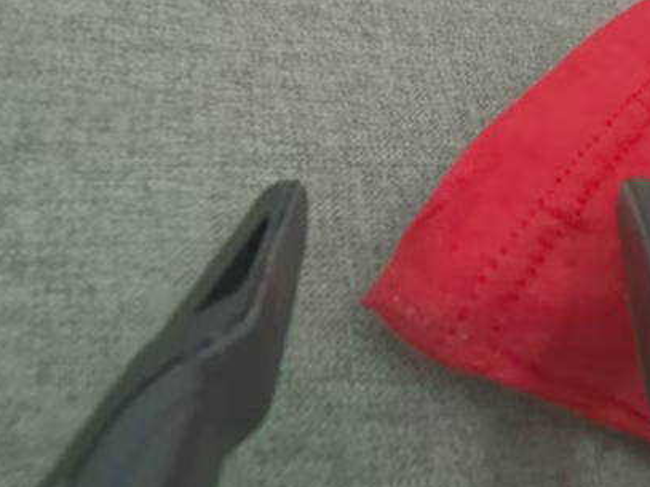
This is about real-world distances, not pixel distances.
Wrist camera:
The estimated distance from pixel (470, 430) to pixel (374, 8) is 7.8 centimeters.
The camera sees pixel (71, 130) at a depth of 11.7 centimeters.
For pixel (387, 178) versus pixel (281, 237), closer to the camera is pixel (281, 237).
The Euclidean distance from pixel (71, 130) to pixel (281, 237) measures 4.2 centimeters.
